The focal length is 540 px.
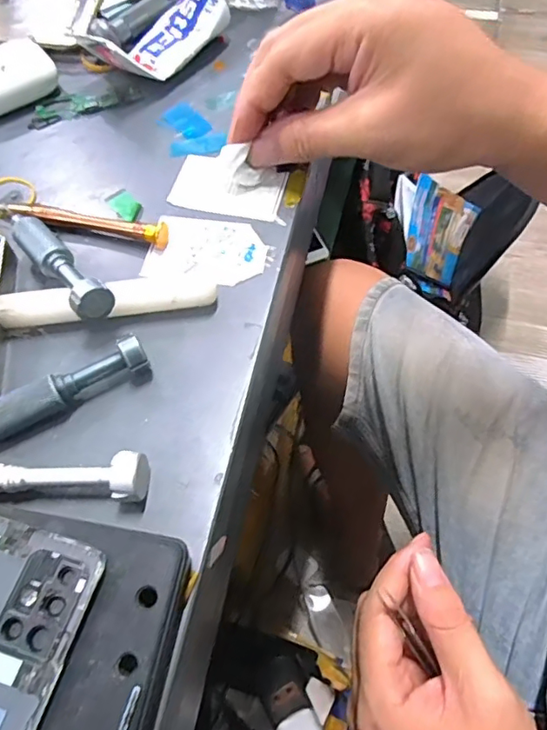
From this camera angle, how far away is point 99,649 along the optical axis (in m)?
0.174

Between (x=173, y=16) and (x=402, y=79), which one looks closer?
(x=402, y=79)

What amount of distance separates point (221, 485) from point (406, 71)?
191 millimetres

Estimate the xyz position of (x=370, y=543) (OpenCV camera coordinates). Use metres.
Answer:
(0.134, 0.246, 0.749)

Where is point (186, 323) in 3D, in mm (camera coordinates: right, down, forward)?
(-41, -19, 254)

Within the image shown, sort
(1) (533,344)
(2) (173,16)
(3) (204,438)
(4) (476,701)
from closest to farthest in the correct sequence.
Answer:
(3) (204,438) → (4) (476,701) → (2) (173,16) → (1) (533,344)

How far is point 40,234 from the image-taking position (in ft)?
0.853

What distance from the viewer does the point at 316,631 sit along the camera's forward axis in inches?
32.20

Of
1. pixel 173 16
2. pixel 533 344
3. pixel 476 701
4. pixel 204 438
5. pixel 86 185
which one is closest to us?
pixel 204 438

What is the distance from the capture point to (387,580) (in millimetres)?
292

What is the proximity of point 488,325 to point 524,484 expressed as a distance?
2.305ft

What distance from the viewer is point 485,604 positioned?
0.419 meters

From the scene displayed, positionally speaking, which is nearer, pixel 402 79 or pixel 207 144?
pixel 402 79

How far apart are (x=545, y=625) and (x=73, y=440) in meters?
0.351

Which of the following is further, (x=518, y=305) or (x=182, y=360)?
(x=518, y=305)

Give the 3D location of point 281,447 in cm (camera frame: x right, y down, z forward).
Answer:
(1.0, 10.0, 66.1)

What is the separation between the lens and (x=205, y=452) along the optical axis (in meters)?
0.224

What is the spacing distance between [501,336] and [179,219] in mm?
921

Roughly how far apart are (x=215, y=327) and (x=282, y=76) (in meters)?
0.123

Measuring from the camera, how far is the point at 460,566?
0.443 m

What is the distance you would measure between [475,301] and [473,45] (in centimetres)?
80.2

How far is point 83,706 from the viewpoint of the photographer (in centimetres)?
16.7

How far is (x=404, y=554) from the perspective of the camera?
29.7 centimetres
